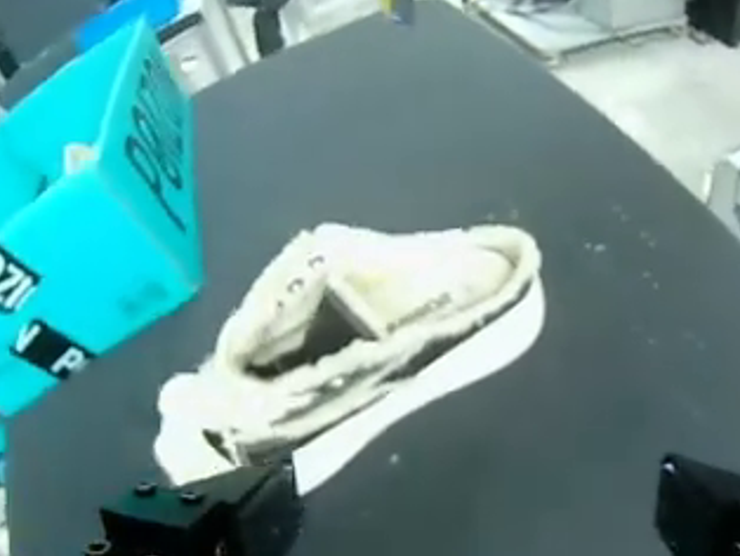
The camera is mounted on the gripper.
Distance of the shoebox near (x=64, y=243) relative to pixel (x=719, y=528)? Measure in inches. 15.7
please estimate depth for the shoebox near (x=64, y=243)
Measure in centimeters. 32.6
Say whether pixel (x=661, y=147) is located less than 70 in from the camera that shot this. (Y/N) Y.
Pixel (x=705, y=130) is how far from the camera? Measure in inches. 52.1
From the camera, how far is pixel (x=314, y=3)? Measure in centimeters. 266.0
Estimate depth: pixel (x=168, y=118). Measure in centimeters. 52.0
